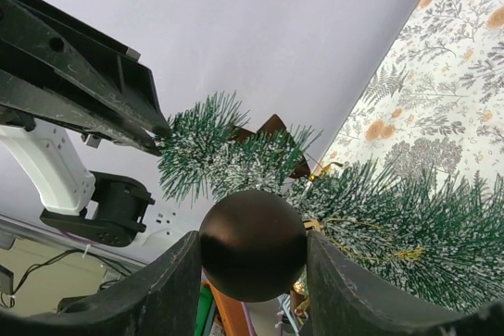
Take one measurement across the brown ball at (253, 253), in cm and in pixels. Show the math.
Actual size: about 4.4 cm
Edge pixels: (253, 190), (253, 301)
Size in the image = 301 - 190 = 111 px
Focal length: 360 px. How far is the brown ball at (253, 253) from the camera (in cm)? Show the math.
Distance from the camera = focal length * actual size / size in the image = 360 * 4.4 / 111 = 14.3 cm
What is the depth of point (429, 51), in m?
0.68
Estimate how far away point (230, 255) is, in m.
0.14
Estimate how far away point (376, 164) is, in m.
0.68
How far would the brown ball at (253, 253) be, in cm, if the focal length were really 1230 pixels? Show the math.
Distance from the camera = focal length * actual size / size in the image = 1230 * 4.4 / 111 = 48.8 cm
